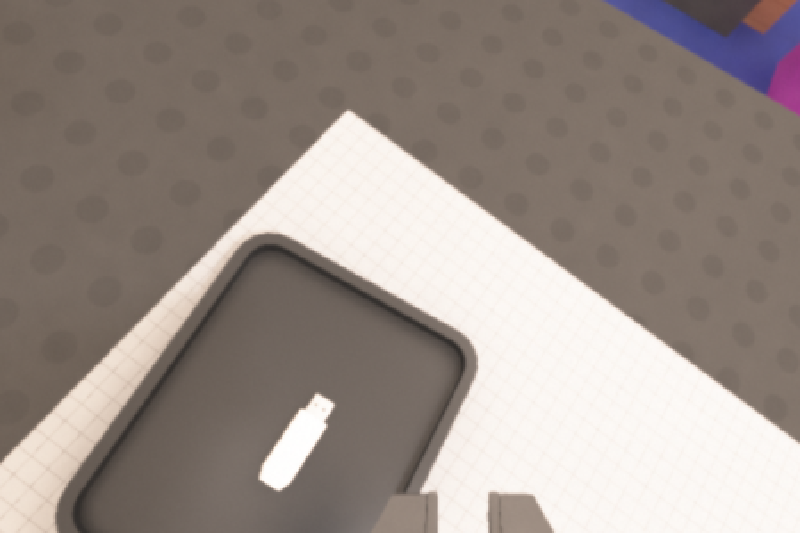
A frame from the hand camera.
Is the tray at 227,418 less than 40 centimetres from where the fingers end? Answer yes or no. yes
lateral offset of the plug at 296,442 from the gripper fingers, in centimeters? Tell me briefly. For the plug at 296,442: 9.2 centimetres left.
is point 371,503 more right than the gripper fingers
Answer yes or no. no
